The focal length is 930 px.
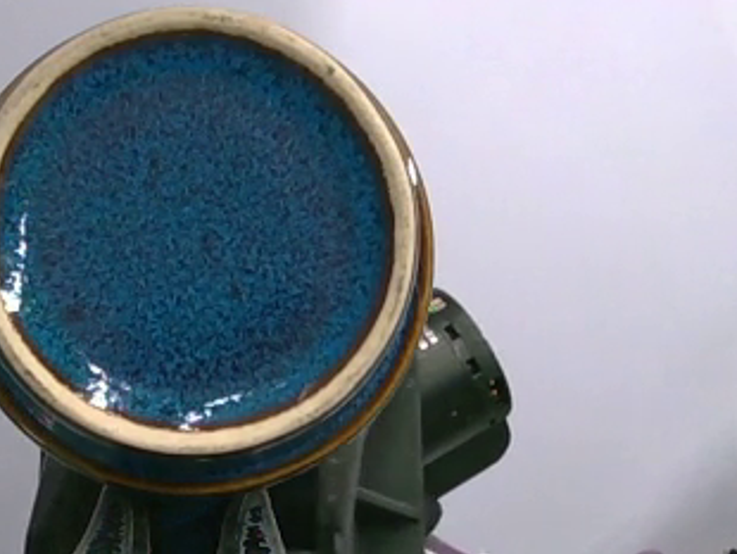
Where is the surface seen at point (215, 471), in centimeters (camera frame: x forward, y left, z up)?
(10.6, 1.8, -2.3)

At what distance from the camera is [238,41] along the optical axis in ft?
0.372

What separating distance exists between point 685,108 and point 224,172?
2.389 ft

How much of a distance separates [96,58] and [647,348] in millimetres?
736

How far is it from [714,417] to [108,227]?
775 mm

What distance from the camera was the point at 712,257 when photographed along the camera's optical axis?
0.793 metres

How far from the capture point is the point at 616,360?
0.792m

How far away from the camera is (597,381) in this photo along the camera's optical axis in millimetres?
791

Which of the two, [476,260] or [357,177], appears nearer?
[357,177]

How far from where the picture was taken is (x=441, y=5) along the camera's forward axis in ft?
2.473

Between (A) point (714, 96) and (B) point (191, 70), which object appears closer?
(B) point (191, 70)

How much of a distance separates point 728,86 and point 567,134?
128 millimetres

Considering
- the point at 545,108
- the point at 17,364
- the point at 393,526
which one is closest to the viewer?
the point at 17,364

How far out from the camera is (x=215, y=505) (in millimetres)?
125

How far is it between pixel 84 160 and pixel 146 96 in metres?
0.011

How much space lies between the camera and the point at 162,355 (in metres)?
0.104

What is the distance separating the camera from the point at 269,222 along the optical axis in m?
0.111

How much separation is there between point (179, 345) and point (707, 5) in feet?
2.487

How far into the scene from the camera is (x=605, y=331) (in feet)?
2.588

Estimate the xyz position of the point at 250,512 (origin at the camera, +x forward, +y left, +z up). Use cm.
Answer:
(12.2, 1.6, -3.2)

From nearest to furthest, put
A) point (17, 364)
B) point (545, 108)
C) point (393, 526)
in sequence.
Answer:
point (17, 364), point (393, 526), point (545, 108)

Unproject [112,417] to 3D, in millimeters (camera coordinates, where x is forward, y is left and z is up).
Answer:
(99, 28, -15)

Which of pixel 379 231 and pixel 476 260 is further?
pixel 476 260
